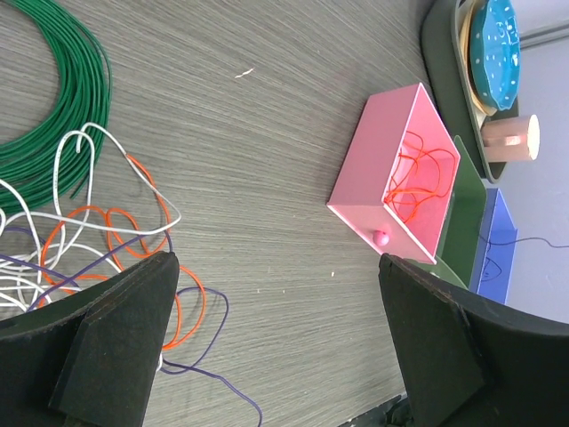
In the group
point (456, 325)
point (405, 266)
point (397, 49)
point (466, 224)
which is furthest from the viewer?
point (466, 224)

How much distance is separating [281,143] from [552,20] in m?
0.760

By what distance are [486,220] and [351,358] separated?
361 mm

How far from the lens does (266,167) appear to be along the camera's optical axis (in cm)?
33.5

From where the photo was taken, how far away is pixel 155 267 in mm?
123

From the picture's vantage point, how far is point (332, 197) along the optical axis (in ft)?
1.310

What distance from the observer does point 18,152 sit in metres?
0.196

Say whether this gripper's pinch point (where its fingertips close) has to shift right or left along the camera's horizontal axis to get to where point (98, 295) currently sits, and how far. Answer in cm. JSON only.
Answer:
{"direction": "left", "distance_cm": 4.6}

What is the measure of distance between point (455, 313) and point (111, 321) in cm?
8.7

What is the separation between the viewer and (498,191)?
0.625 m

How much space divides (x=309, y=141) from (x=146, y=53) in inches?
7.20

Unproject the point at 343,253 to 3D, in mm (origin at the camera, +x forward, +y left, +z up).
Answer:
(426, -71, -46)

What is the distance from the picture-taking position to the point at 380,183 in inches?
14.23

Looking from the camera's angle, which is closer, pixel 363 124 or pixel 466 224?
pixel 363 124

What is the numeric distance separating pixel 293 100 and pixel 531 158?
505 mm

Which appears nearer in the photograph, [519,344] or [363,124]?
[519,344]

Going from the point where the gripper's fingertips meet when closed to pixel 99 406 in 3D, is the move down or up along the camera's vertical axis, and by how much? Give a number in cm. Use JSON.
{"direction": "down", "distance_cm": 2.9}

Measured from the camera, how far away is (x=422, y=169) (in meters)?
0.513

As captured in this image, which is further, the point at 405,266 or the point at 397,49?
the point at 397,49

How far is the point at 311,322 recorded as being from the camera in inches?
15.27

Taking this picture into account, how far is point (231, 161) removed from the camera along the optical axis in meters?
0.307

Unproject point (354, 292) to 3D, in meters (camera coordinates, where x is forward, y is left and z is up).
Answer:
(0.443, -0.088, -0.097)

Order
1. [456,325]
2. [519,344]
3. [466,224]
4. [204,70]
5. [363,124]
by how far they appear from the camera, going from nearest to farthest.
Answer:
1. [519,344]
2. [456,325]
3. [204,70]
4. [363,124]
5. [466,224]

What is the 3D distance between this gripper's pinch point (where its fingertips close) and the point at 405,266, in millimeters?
54

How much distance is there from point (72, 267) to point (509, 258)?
76.4 cm

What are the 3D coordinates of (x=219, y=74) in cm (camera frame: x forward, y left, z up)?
(29.5, 5.6, 12.0)

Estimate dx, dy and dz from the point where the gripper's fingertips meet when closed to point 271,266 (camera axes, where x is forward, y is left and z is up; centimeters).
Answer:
(19.4, 1.0, -3.2)
